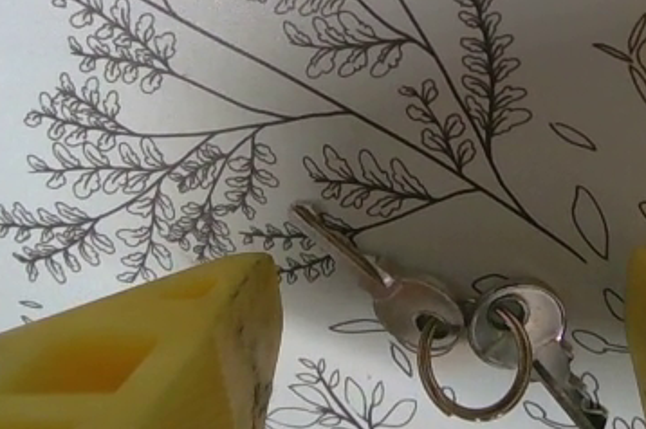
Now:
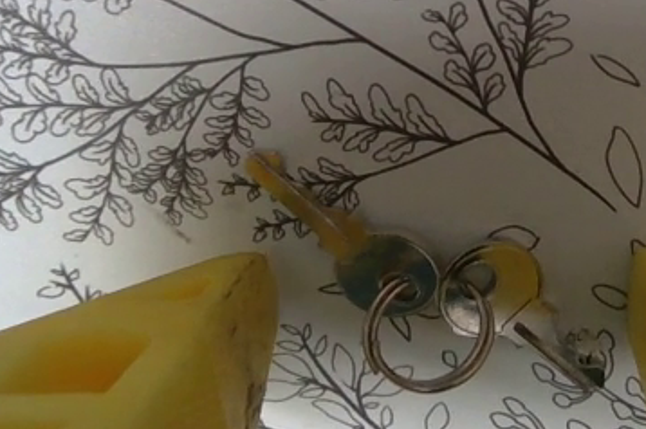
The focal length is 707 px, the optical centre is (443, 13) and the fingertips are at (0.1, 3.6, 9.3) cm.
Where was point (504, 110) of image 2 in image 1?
[476, 172]
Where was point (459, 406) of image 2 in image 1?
out of view
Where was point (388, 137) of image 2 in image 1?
[378, 195]
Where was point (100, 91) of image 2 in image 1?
[140, 156]
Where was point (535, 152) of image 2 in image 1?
[507, 208]
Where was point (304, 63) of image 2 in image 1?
[303, 132]
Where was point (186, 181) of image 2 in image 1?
[213, 232]
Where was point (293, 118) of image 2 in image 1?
[297, 178]
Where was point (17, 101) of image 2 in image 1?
[76, 165]
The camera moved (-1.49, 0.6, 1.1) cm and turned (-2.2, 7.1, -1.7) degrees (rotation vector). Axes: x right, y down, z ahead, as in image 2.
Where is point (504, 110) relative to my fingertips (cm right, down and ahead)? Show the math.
In image 1: (476, 172)
Lens distortion: small
With the camera's turn undone = (476, 172) rotated by (2.2, -7.1, 1.7) degrees = (384, 144)
Parallax in x = 384 − 504 = -120 px
Pixels from centre = 384 − 443 = -59 px
Depth = (focal length × move right − pixels from centre × move ahead) / parallax = (707 × (-1.49) − (-59) × 1.1) / (-120) = (-1053.43 − (-64.9)) / (-120) = -988.53 / (-120) = 8.2 cm
Right of the camera = (x − centre x) × depth / focal length = (504 − 443) × 8.2 / 707 = 0.7 cm
Down from the camera = (y − centre y) × depth / focal length = (110 − 13) × 8.2 / 707 = 1.1 cm
Offset = (right, down, depth) − fingertips = (0.7, 1.1, 8.2) − (0.1, 3.6, 9.3) = (0.6, -2.5, -1.1) cm
Is that point where the fingertips would close? no
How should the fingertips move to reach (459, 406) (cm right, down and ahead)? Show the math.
In image 1: out of view, so can't triangulate
Depth ≈ 9.8 cm
Right of the camera = (x − centre x) × depth / focal length = (459 − 443) × 9.8 / 707 = 0.2 cm
Down from the camera = (y − centre y) × depth / focal length = (406 − 13) × 9.8 / 707 = 5.4 cm
Offset = (right, down, depth) − fingertips = (0.2, 5.4, 9.8) − (0.1, 3.6, 9.3) = (0.1, 1.8, 0.5) cm
Is that point where the fingertips would close? no
